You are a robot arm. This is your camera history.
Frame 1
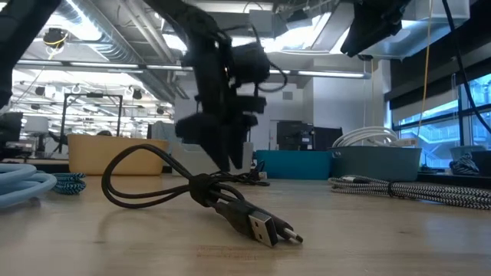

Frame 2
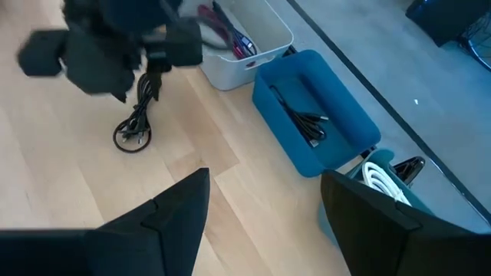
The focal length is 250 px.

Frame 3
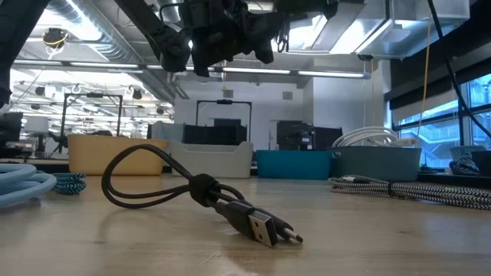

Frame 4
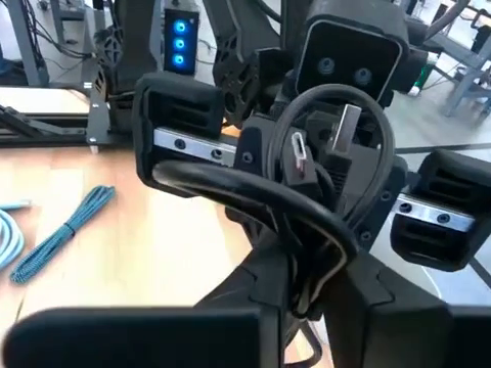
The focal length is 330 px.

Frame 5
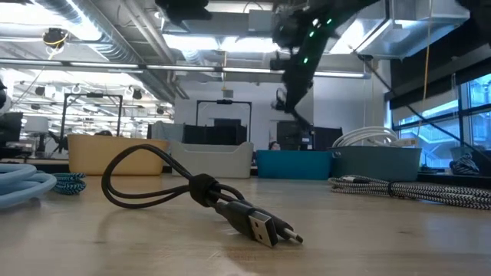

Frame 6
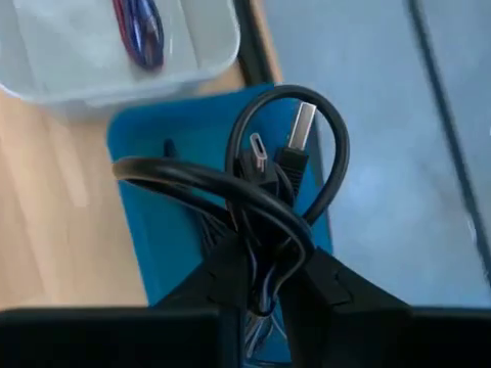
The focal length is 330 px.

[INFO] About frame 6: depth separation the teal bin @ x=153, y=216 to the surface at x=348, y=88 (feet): 4
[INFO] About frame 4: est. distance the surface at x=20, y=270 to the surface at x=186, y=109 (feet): 1
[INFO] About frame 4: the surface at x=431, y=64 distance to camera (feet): 10
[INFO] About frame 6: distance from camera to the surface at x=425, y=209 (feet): 5
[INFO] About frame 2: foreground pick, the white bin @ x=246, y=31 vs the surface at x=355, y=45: white bin @ x=246, y=31
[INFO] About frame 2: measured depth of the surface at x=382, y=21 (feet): 7
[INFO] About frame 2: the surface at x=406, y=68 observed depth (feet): 6
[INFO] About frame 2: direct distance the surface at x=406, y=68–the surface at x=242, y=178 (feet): 7
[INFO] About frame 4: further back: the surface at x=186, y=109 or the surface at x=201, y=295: surface at x=201, y=295
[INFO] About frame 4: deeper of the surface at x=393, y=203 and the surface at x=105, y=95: surface at x=105, y=95
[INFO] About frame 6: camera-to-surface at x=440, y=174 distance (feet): 5
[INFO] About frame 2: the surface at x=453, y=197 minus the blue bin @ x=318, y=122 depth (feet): 4
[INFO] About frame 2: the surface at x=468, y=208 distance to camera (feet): 5
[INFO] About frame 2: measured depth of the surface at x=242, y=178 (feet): 1
